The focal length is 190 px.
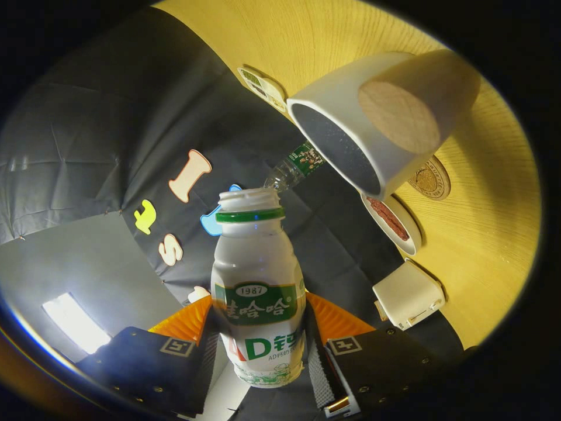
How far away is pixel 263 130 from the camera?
2.463 ft

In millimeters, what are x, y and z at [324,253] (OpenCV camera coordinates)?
(178, 197, 746)

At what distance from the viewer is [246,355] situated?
8.5 cm

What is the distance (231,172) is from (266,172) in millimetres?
162

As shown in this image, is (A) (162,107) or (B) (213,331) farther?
(A) (162,107)

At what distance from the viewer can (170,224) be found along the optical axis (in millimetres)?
953

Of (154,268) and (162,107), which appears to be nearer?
(162,107)

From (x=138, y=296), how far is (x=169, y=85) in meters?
1.54

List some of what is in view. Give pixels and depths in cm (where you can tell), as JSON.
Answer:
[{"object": "clear plastic bottle", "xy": [295, 166]}, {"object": "round brown coaster", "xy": [430, 179]}, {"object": "wooden table", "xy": [475, 234]}, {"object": "small white juice bottle", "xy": [256, 274], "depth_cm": 9.1}, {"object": "white-green packet", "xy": [262, 88], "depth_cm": 36.0}, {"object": "white cup", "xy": [353, 105]}]

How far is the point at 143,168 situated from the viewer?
87.4 cm

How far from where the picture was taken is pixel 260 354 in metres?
0.09

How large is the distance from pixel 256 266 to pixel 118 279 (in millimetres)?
1536

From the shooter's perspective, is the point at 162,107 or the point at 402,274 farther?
the point at 162,107

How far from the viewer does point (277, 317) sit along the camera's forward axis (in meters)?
0.09

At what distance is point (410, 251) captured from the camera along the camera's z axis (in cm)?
30.7

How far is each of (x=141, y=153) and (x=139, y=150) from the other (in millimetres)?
25

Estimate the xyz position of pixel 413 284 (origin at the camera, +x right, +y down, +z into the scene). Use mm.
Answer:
(305, 183, 323)

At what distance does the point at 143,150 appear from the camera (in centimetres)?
78.4
